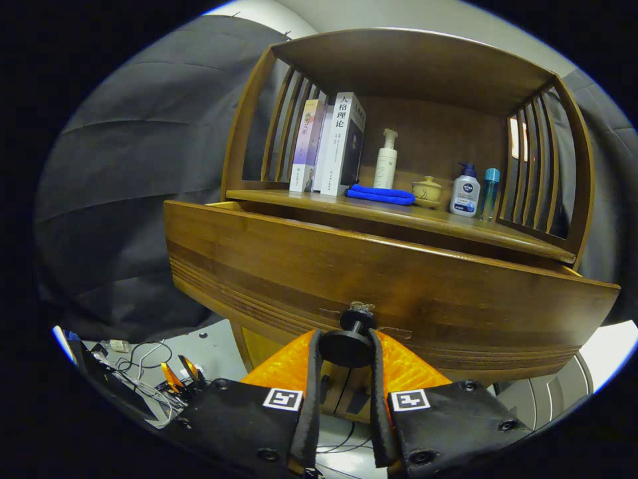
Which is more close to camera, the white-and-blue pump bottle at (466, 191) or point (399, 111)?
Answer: The white-and-blue pump bottle at (466, 191).
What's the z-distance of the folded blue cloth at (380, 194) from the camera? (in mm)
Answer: 400 mm.
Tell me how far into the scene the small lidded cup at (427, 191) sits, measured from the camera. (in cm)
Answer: 41.9 cm.
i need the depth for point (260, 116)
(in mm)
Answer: 807 mm.
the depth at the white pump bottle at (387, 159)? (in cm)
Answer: 43.1 cm.
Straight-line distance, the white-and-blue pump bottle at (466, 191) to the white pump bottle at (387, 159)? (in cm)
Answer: 19.5 cm.
